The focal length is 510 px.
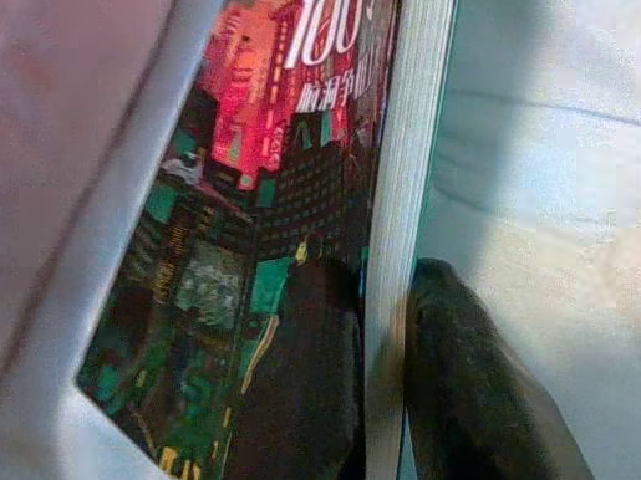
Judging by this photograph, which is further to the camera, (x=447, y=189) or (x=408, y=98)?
(x=447, y=189)

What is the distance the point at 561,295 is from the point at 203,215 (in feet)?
0.349

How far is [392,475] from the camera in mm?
81

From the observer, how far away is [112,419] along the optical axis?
17.3cm

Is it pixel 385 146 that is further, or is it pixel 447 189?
pixel 447 189

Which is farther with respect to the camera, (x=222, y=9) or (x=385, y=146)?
(x=222, y=9)

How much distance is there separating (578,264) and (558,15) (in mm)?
69

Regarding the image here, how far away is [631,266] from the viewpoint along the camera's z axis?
10.5 centimetres

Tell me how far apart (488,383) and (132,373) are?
135mm

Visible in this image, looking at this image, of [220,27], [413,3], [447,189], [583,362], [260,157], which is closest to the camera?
[413,3]

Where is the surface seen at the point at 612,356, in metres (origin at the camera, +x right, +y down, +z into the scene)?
(0.059, 0.023, 0.099)

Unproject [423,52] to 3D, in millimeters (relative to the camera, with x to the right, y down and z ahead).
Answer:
(17, -30, 81)

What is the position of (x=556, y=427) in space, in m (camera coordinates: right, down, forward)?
(0.029, 0.023, 0.060)

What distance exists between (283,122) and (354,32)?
3.6 centimetres

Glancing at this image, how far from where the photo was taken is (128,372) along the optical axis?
16.8 cm

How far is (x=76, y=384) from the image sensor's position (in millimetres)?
198

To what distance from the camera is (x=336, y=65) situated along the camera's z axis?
0.407 feet

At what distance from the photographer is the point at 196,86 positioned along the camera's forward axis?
0.181m

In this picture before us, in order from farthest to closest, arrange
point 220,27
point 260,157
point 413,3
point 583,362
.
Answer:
point 220,27, point 260,157, point 583,362, point 413,3

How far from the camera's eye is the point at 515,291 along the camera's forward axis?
0.366 ft

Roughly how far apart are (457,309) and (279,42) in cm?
10.9

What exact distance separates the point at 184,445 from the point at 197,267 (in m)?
0.051

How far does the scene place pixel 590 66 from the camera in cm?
12.3
